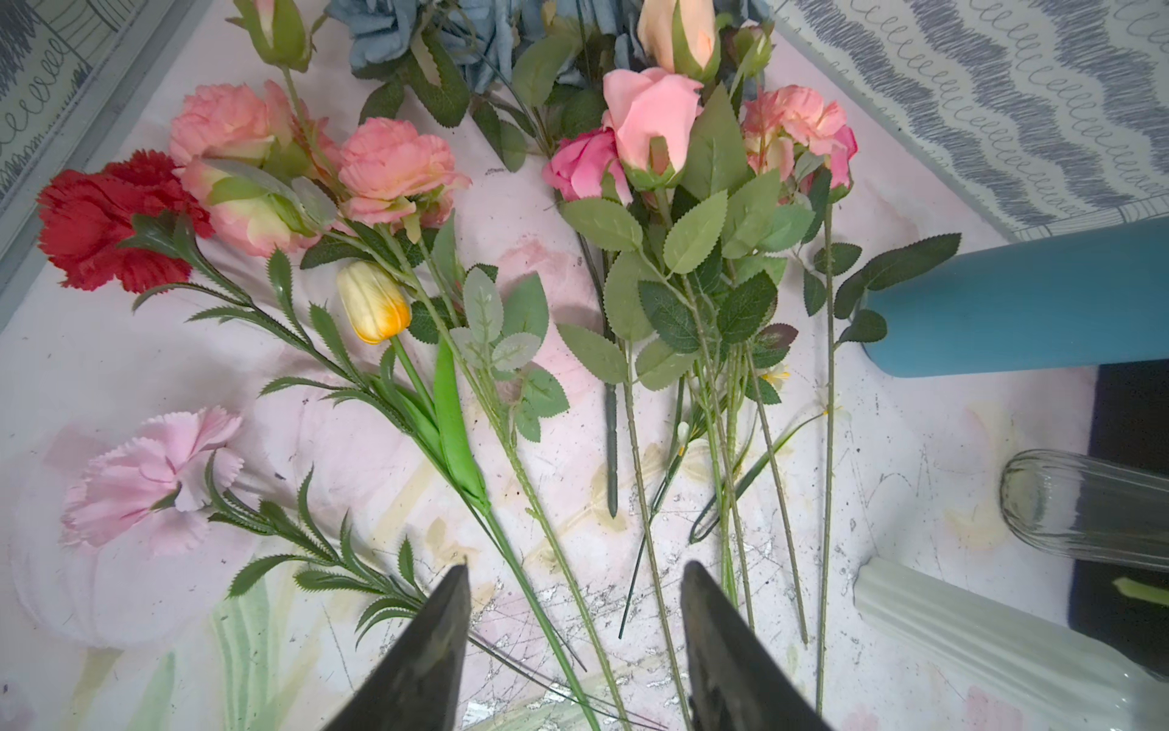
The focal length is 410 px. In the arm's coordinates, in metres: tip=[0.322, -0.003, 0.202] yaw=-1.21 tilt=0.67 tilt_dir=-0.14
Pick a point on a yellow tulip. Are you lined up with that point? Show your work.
Yellow tulip: at (371, 295)
Where the gripper would land, going straight down: (478, 470)
Offset right in the image ~ -0.062 m
Offset up in the image ~ 0.095 m
Image right, in the arm's axes = (cos(yaw), sin(yaw)) = (cos(-1.21), sin(-1.21)) = (0.353, -0.936)
Image up, in the arm's axes = (-sin(yaw), cos(yaw)) = (0.936, 0.353)
Move = offset right * image right + offset up * image up = -0.062 * (0.353, -0.936) + 0.095 * (0.936, 0.353) = (0.067, 0.092) m
New position = tip + move = (0.322, -0.003) + (0.067, 0.092) = (0.389, 0.089) m
Distance to move = sqrt(0.067**2 + 0.092**2) = 0.114 m
Lined up (within 0.02 m)? 0.114 >= 0.02, so no
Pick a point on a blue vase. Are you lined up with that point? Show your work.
Blue vase: at (996, 308)
Where the gripper would land, going straight down: (478, 470)
Offset right in the image ~ 0.350 m
Offset up in the image ~ 0.102 m
Image right, in the arm's axes = (cos(yaw), sin(yaw)) = (cos(-1.21), sin(-1.21)) = (0.353, -0.936)
Image up, in the arm's axes = (-sin(yaw), cos(yaw)) = (0.936, 0.353)
Move = offset right * image right + offset up * image up = 0.350 * (0.353, -0.936) + 0.102 * (0.936, 0.353) = (0.219, -0.292) m
New position = tip + move = (0.322, -0.003) + (0.219, -0.292) = (0.541, -0.295) m
Distance to move = sqrt(0.219**2 + (-0.292)**2) = 0.365 m
Lined up (within 0.02 m)? 0.365 >= 0.02, so no
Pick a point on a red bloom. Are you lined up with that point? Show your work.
Red bloom: at (91, 204)
Where the gripper would land, going straight down: (478, 470)
Offset right in the image ~ -0.166 m
Offset up in the image ~ 0.117 m
Image right, in the arm's axes = (cos(yaw), sin(yaw)) = (cos(-1.21), sin(-1.21)) = (0.353, -0.936)
Image up, in the arm's axes = (-sin(yaw), cos(yaw)) = (0.936, 0.353)
Move = offset right * image right + offset up * image up = -0.166 * (0.353, -0.936) + 0.117 * (0.936, 0.353) = (0.051, 0.197) m
New position = tip + move = (0.322, -0.003) + (0.051, 0.197) = (0.373, 0.194) m
Distance to move = sqrt(0.051**2 + 0.197**2) = 0.203 m
Lined up (within 0.02 m)? 0.203 >= 0.02, so no
